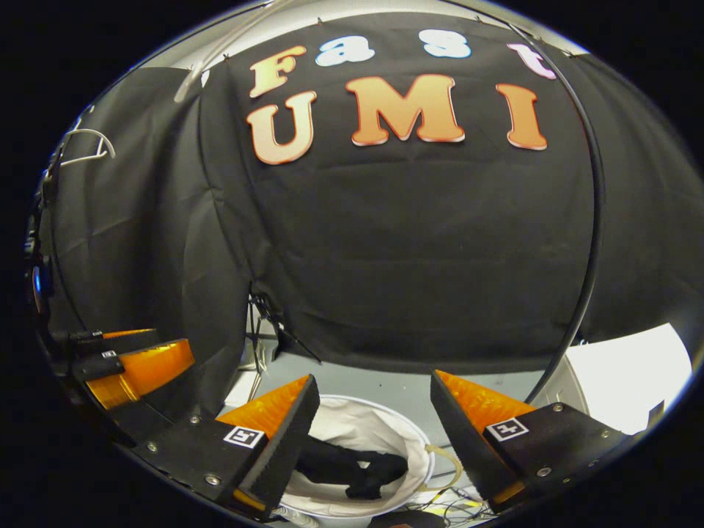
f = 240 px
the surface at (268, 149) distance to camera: 773 mm.
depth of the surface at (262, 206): 900 mm.
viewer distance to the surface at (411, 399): 923 mm.
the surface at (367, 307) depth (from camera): 957 mm.
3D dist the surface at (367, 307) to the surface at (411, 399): 568 mm.
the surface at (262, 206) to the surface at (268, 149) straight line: 267 mm.
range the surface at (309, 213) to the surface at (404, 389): 1012 mm.
